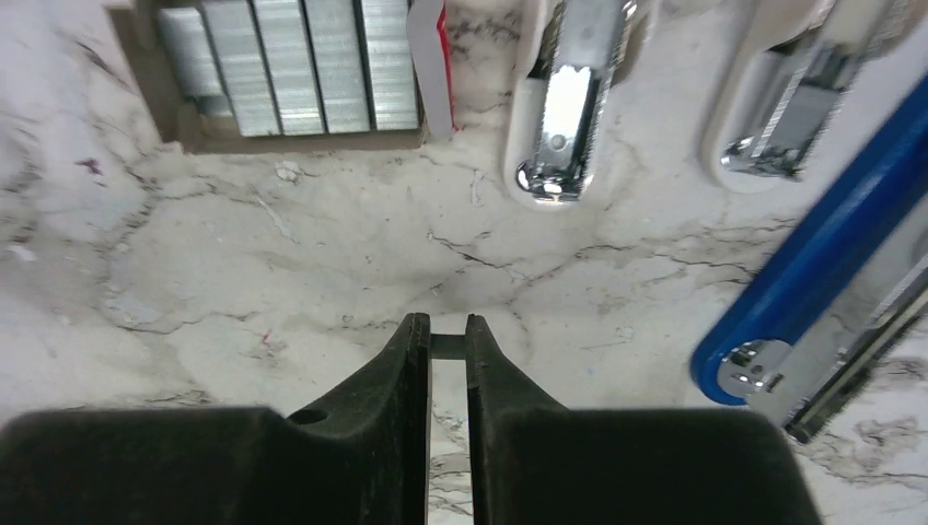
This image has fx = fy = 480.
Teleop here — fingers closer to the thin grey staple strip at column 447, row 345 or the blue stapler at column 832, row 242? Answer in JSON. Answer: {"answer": "thin grey staple strip"}
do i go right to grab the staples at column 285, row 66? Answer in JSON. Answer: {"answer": false}
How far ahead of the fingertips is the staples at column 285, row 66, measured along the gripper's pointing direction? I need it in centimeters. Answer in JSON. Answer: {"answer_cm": 4.2}
